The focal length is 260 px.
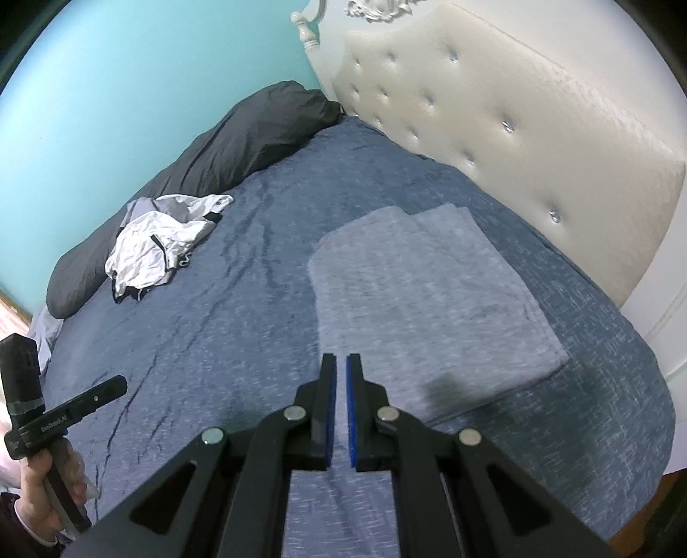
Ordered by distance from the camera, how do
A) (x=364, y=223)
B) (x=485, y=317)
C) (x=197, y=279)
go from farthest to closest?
1. (x=197, y=279)
2. (x=364, y=223)
3. (x=485, y=317)

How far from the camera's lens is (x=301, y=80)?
858 millimetres

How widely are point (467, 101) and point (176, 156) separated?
1.182 metres

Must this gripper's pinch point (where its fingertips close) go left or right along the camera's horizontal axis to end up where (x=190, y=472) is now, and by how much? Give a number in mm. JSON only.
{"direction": "left", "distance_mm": 45}

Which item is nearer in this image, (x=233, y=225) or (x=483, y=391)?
(x=483, y=391)

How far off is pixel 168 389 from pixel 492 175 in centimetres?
69.8

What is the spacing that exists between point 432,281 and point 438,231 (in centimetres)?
7.6

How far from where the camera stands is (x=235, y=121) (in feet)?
2.475

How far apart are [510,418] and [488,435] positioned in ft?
0.087

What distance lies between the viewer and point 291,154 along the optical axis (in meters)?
0.832

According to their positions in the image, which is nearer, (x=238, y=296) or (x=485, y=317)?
(x=485, y=317)

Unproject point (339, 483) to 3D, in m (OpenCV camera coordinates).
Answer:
(-0.004, 0.194, 0.224)

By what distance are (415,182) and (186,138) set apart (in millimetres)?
1050

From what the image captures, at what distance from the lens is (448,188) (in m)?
0.416

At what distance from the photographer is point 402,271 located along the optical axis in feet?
0.942

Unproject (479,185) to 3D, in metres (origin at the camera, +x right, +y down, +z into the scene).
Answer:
(0.245, -0.200, 0.399)

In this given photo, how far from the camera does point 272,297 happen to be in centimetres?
44.4

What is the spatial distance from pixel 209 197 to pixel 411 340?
2.868 feet

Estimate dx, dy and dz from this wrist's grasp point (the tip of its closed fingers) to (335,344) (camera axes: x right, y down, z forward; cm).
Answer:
(-1.0, 1.3, 14.2)

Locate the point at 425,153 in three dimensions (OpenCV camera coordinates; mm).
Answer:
(188, -328, 518)

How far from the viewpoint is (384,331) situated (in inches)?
9.94

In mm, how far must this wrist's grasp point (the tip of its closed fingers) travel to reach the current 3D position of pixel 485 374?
132

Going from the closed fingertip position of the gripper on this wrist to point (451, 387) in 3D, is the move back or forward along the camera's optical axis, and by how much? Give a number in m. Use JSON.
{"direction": "forward", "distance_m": 0.062}

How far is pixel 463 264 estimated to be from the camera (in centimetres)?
25.7

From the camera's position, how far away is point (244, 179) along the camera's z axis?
847 millimetres

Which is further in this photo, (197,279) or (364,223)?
(197,279)

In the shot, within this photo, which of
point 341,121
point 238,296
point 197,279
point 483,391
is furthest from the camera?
point 341,121
